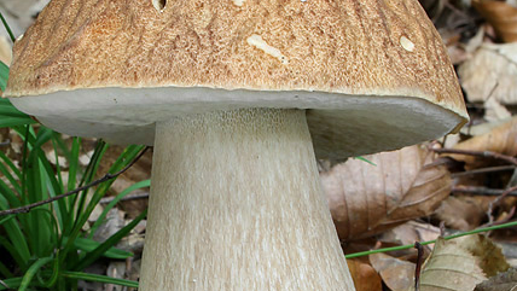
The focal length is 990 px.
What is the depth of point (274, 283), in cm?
25.6
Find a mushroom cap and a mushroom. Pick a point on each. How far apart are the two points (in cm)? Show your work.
Mushroom cap: pixel (239, 40), depth ≈ 21.9 cm
Mushroom: pixel (239, 185), depth ≈ 25.8 cm
Offset across the image ≈ 3.0 cm
Depth offset = 25.8 - 21.9 = 3.9 cm
Distance = √(offset across the image² + depth offset²) = √(3.0² + 3.9²) = 4.9 cm
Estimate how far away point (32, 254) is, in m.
0.336
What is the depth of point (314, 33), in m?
0.223
